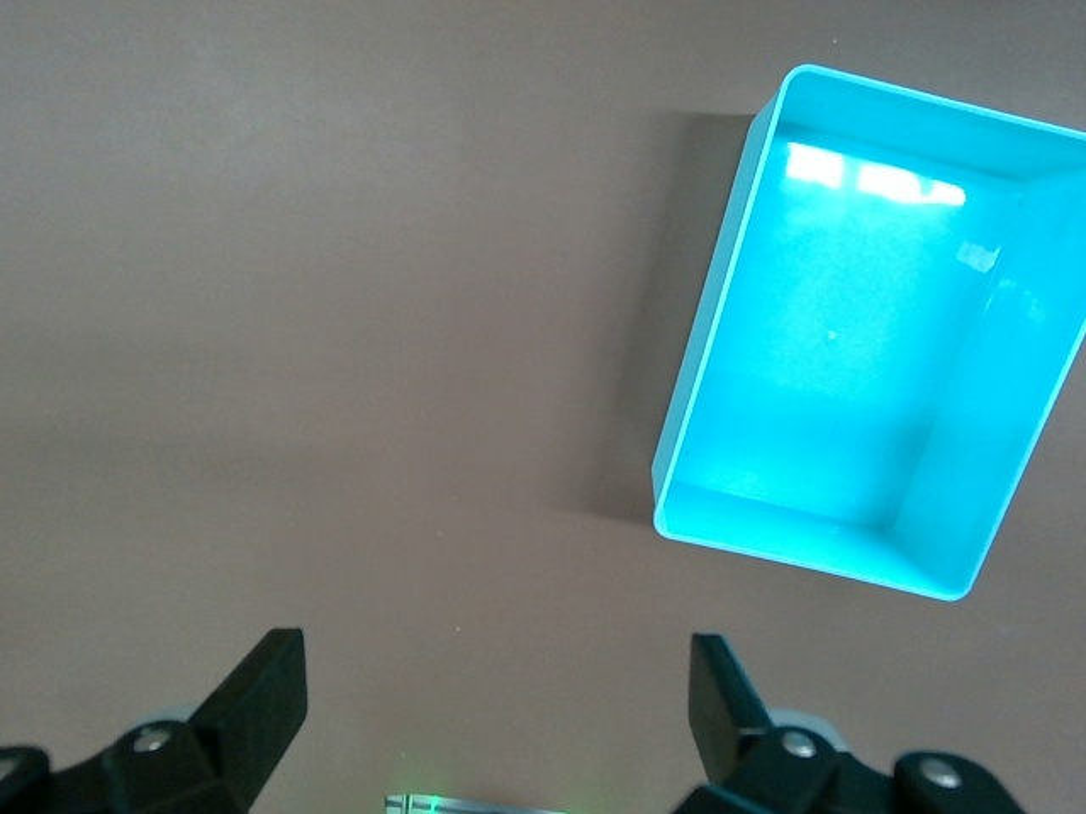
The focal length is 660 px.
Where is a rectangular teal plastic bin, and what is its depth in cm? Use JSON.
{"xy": [888, 331], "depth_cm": 52.9}
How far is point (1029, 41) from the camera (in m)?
0.48
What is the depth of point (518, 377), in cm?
54.9
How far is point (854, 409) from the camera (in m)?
0.55
